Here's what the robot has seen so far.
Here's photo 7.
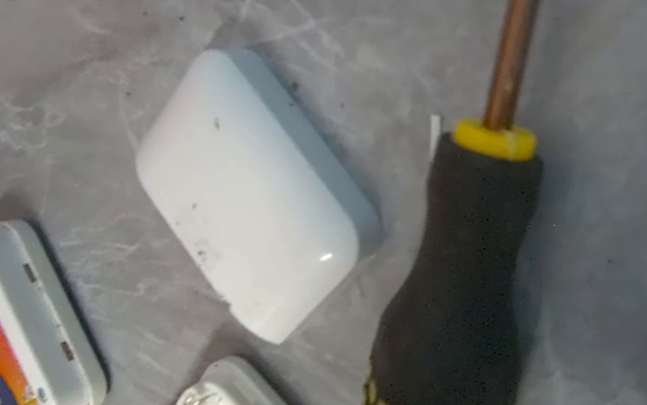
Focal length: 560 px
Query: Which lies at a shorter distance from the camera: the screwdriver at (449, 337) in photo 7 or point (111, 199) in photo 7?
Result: The screwdriver at (449, 337) in photo 7
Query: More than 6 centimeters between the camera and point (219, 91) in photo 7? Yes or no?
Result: Yes
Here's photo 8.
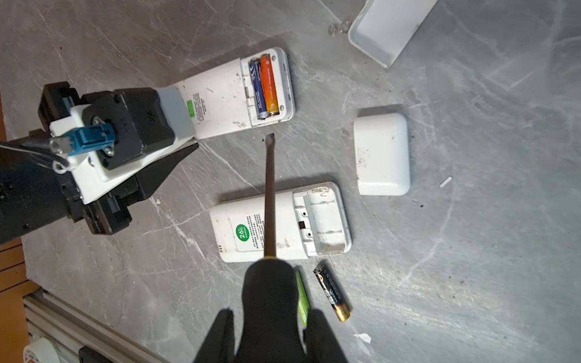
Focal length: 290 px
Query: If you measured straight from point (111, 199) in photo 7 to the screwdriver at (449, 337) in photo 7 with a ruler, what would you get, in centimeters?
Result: 11 centimeters
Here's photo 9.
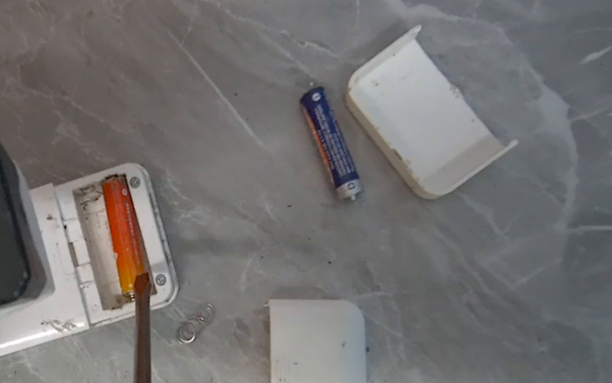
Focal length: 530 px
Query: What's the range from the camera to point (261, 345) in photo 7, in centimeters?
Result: 15 centimeters
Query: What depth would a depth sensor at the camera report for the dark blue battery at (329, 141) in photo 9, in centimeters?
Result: 22 centimeters
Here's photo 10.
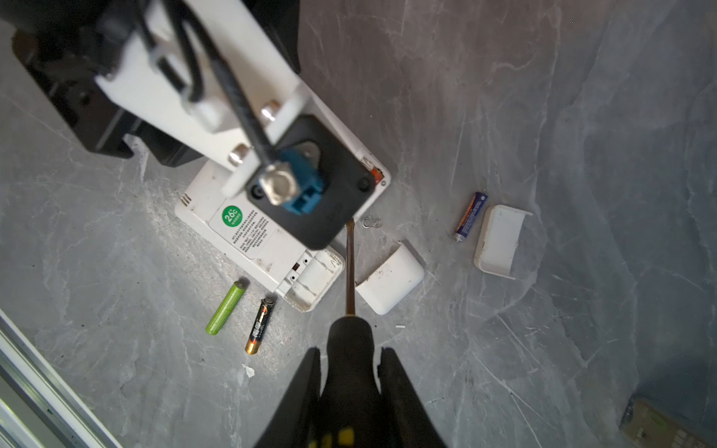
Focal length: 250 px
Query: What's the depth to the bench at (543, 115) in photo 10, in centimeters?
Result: 22 centimeters
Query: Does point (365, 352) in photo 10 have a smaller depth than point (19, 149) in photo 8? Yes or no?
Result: Yes
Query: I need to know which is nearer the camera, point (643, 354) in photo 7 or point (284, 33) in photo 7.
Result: Point (643, 354) in photo 7
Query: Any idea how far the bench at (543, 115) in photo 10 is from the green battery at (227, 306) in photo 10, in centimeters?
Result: 31 centimeters
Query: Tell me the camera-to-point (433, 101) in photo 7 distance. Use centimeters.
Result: 11 centimeters
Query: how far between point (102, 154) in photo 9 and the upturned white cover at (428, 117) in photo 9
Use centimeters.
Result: 13 centimeters
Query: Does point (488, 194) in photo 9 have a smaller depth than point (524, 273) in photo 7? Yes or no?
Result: No
